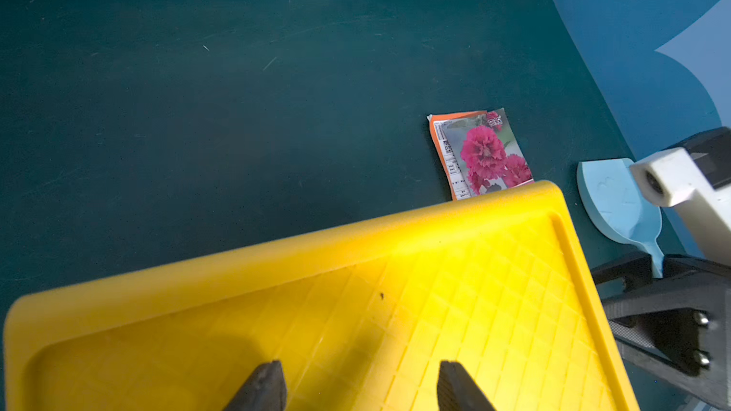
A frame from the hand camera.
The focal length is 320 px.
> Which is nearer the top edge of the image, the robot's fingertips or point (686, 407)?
The robot's fingertips.
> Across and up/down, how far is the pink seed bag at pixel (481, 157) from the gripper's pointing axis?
157 millimeters to the right, then 81 millimeters down.
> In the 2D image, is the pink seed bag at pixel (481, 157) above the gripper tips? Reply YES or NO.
YES.
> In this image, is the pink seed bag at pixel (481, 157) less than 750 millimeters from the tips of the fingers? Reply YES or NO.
YES.
